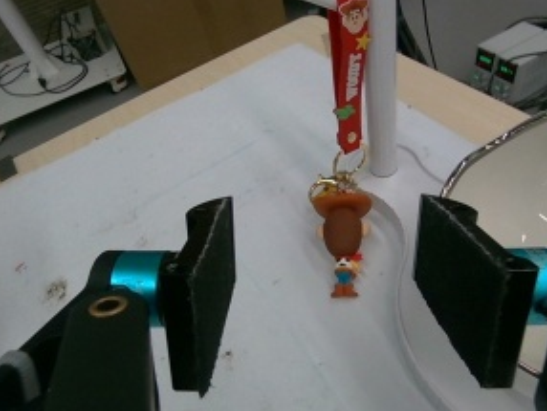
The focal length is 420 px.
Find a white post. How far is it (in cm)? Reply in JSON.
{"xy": [379, 73], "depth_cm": 25.0}
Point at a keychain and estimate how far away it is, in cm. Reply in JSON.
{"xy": [341, 199], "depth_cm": 27.9}
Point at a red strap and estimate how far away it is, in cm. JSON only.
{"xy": [349, 18], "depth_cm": 21.6}
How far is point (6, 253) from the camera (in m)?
0.36
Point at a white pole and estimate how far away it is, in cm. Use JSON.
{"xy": [43, 67], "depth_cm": 187.7}
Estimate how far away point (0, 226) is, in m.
0.39
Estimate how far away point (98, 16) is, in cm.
198.3
